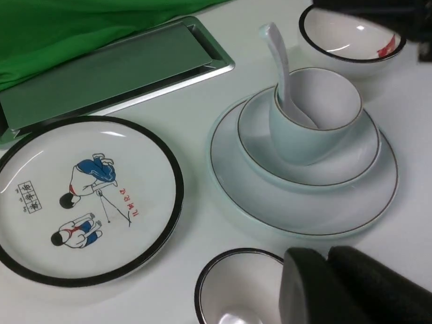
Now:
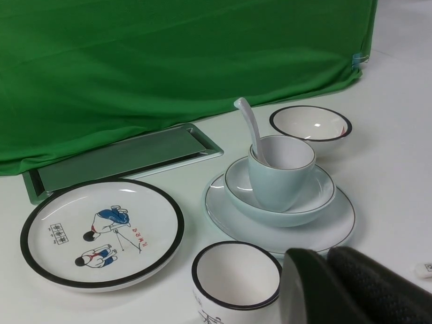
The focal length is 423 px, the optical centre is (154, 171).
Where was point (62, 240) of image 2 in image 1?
[34, 206]
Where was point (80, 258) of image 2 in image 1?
[57, 234]
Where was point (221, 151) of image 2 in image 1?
[231, 64]
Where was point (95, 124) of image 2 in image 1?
[67, 27]
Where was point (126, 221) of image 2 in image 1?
[112, 177]
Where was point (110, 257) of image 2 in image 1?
[94, 232]
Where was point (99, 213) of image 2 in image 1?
[78, 166]
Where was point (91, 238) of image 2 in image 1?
[70, 203]
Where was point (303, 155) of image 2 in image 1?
[346, 102]
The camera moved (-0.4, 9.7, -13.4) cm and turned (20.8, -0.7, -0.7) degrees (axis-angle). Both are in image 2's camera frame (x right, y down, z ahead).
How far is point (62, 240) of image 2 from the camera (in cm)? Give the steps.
Match in image 1: (34, 206)
Lens distortion: small
With the camera's turn undone = (34, 206) rotated by (-20.8, 0.7, 0.7) degrees = (26, 371)
Shift in y = 371 − 240 = 131 px
Pixels from centre = 371 − 171 = 200 px
Depth = (focal length × move down − pixels from centre × move ahead) ÷ shift = (423 × 9.7 − 200 × (-13.4)) ÷ 131 = (4103.1 − (-2680)) ÷ 131 = 6783.1 ÷ 131 = 51.8 cm
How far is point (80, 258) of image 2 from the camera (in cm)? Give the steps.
Match in image 1: (57, 234)
Lens distortion: small
With the camera's turn undone = (57, 234) rotated by (-20.8, 0.7, 0.7) degrees = (48, 406)
Shift in y = 406 − 258 = 148 px
Pixels from centre = 406 − 171 = 235 px
Depth = (focal length × move down − pixels from centre × move ahead) ÷ shift = (423 × 9.7 − 235 × (-13.4)) ÷ 148 = (4103.1 − (-3149)) ÷ 148 = 7252.1 ÷ 148 = 49.0 cm
